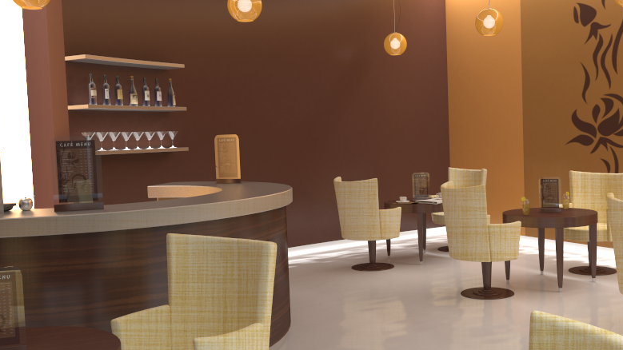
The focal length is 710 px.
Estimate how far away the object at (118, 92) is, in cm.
684.6
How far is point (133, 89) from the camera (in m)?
6.969
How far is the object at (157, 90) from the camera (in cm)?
728.1
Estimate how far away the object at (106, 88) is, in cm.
670.6
